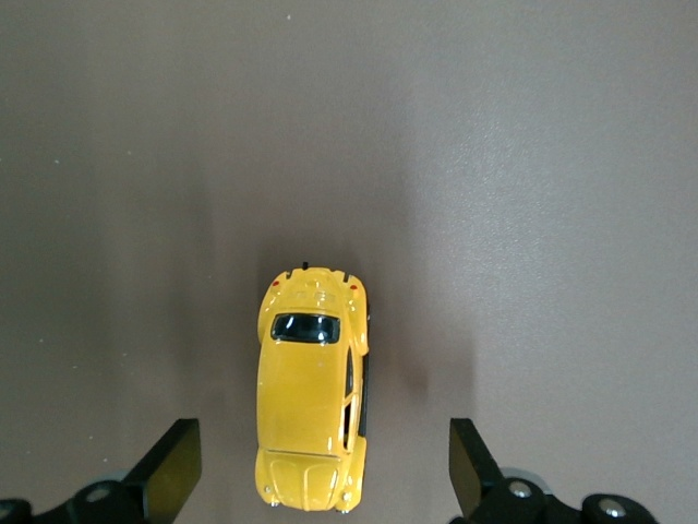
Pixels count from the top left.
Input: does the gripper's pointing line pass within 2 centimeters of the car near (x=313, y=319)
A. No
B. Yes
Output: A.
